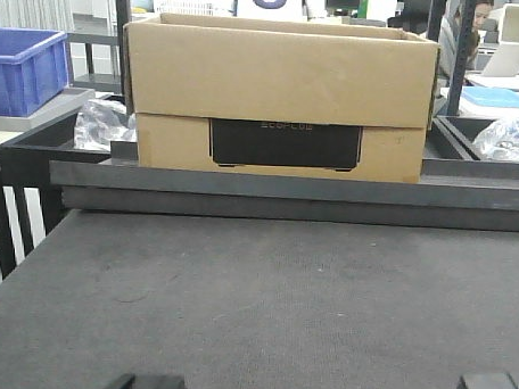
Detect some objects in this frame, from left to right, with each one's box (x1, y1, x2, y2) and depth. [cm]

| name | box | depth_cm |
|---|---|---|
| clear plastic bag | [74, 99, 137, 151] | 137.4 |
| brown cardboard box | [127, 14, 438, 182] | 85.3 |

